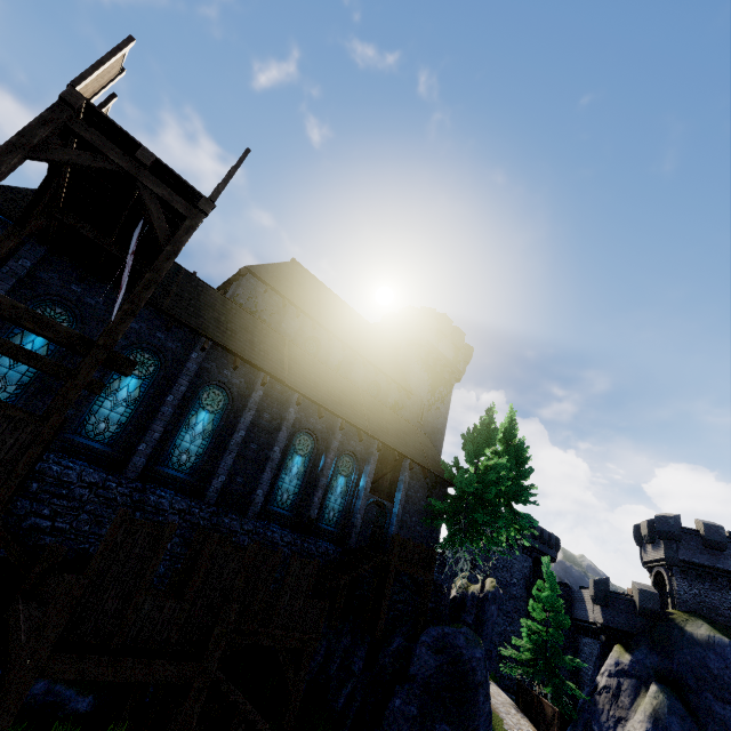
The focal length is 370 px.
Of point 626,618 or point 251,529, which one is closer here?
point 251,529

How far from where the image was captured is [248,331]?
1781cm

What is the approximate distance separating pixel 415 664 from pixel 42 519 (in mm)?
15683

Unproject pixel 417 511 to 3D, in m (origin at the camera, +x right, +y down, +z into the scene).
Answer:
(3.30, 9.24, 23.19)

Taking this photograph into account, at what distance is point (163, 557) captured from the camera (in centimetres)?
1260

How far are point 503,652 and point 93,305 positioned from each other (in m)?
36.2

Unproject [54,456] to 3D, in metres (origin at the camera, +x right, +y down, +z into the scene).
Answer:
(-9.83, 2.87, 11.54)

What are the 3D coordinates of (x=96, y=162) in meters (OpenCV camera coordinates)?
(-5.61, -4.23, 7.62)

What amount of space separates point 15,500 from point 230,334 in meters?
8.93

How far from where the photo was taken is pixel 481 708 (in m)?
16.3

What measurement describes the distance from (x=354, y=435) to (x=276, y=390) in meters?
5.46

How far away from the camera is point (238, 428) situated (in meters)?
15.5

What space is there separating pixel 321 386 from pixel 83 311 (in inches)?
423

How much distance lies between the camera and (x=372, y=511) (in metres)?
29.8

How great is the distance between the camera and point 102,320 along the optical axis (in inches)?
518

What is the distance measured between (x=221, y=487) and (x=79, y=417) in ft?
18.0

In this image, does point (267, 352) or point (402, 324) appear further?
point (402, 324)

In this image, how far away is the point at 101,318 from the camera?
13148 mm

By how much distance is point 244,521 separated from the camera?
49.4 feet

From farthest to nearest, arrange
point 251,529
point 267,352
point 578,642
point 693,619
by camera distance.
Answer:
point 578,642 → point 693,619 → point 267,352 → point 251,529

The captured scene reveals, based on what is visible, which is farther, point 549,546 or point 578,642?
point 549,546

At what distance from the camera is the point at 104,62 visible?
7.85 meters

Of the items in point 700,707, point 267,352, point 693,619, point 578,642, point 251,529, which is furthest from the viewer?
point 578,642
